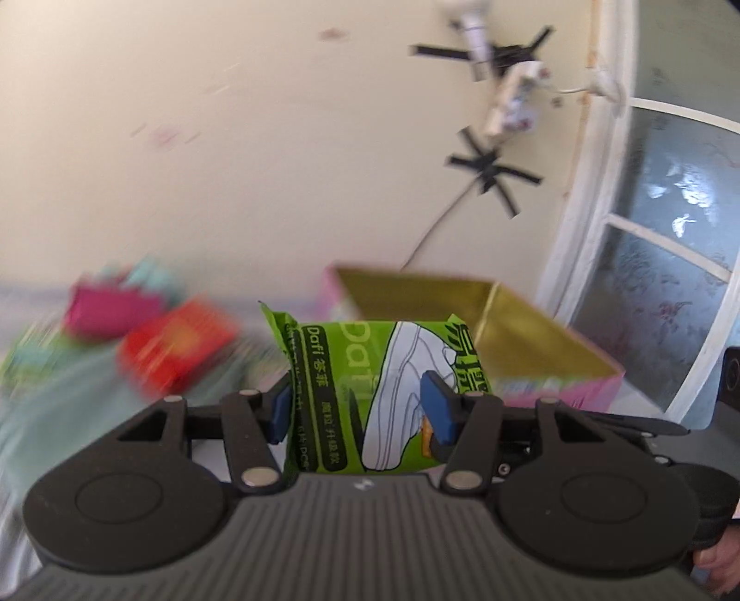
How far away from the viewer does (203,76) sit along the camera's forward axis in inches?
12.20

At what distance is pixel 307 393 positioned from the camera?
133 mm

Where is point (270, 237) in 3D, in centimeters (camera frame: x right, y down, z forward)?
(-11.7, -7.7, 43.2)

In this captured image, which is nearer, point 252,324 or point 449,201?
point 252,324

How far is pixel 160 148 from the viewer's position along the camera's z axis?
33.0cm

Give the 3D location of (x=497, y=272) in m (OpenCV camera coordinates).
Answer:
(0.253, -0.046, 0.608)

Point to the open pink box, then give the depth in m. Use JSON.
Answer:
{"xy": [531, 337], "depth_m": 0.453}

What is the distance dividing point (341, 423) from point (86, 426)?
0.20m

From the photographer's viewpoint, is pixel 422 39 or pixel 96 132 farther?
pixel 422 39

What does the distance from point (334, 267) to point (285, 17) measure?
0.34 m

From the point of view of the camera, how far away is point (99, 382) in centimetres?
19.4

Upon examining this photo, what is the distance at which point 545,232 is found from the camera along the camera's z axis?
0.61 m

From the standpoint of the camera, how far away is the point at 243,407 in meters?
0.09

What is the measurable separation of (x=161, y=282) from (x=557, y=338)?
482mm

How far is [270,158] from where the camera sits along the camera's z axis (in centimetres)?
38.6

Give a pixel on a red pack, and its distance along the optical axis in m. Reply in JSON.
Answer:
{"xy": [175, 347], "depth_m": 0.219}

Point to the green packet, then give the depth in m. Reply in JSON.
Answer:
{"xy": [333, 370], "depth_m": 0.139}

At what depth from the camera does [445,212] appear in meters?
0.51

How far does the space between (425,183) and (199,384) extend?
400mm

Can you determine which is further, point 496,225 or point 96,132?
point 496,225
